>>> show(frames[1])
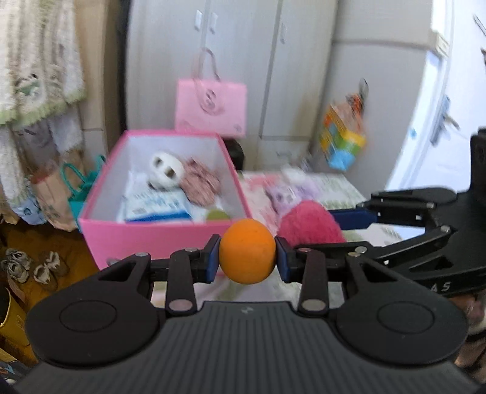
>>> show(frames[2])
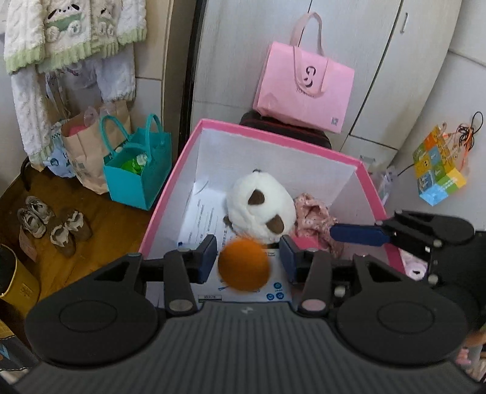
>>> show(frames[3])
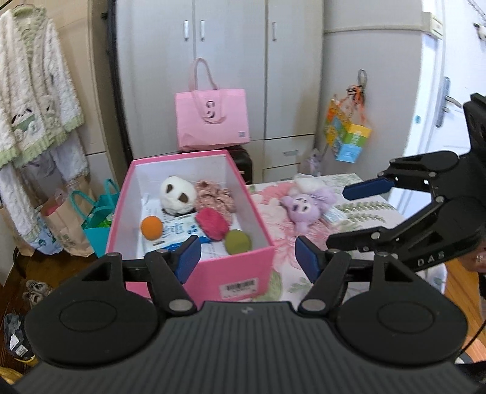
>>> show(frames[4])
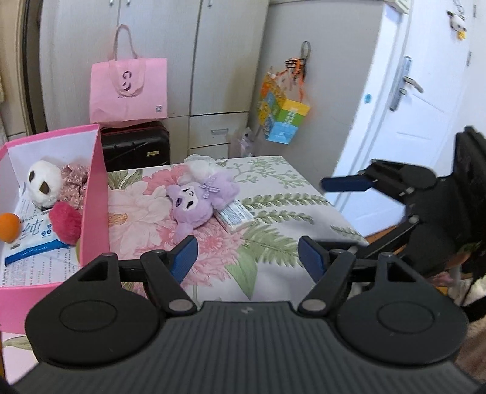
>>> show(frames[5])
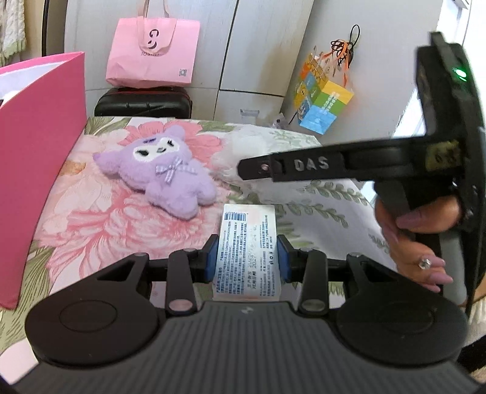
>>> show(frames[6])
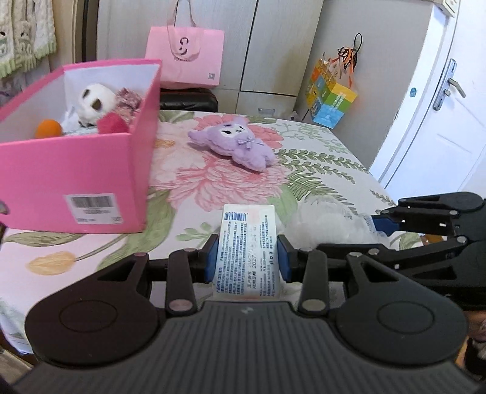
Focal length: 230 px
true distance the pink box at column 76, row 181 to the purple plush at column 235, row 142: 21.7 centimeters.
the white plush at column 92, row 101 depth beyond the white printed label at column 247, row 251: 14.1 centimeters.
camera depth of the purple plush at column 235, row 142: 31.3 centimeters.
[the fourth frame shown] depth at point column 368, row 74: 56.2 centimeters.
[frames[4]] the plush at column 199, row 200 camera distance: 31.0 centimeters.
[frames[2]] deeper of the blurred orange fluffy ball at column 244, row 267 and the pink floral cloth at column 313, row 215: The pink floral cloth.
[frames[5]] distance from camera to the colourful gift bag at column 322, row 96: 64.4 centimeters.
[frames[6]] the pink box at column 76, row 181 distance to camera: 14.0 centimeters.
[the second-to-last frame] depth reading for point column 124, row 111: 65.3 centimeters.
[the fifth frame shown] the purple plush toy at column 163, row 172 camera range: 18.8 centimeters.
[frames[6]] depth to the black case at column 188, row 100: 82.3 centimeters.
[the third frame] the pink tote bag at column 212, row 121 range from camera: 95.6 centimeters.
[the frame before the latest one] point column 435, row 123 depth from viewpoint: 9.5 centimeters.
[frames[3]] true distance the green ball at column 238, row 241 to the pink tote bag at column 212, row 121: 71.2 centimeters.
